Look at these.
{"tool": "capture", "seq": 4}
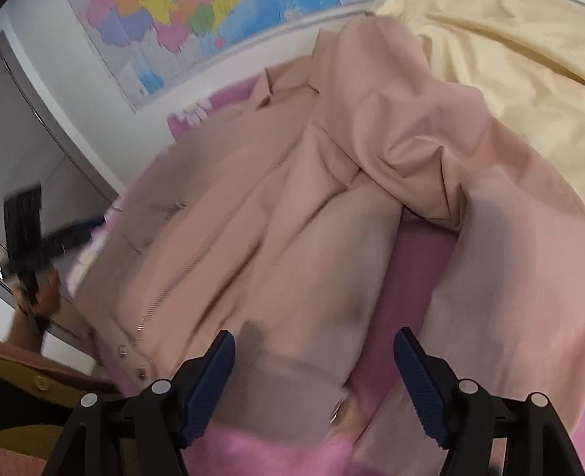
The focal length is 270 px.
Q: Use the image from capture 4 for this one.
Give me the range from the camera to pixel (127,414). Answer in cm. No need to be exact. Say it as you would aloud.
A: six centimetres
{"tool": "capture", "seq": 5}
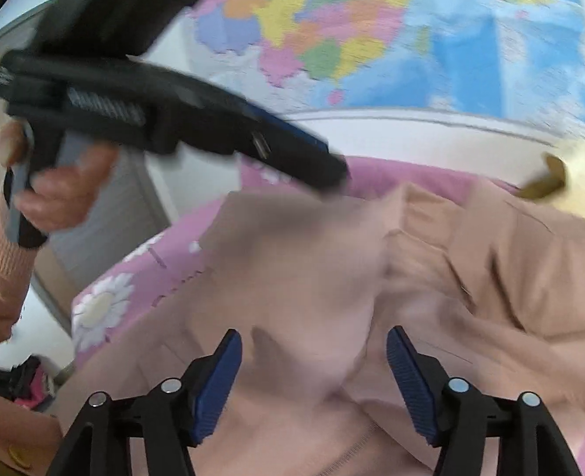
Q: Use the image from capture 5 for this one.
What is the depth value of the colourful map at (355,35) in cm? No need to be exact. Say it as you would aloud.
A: thirty-four centimetres
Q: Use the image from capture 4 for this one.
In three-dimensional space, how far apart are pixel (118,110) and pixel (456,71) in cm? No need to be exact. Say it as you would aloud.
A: one hundred twenty-one centimetres
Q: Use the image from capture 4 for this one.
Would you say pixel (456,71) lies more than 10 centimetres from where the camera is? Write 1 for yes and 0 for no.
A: 1
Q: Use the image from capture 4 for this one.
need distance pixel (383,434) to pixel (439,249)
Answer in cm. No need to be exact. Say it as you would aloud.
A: fourteen centimetres
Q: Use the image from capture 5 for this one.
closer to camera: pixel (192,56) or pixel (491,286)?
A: pixel (491,286)
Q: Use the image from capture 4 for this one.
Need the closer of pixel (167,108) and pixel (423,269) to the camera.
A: pixel (423,269)
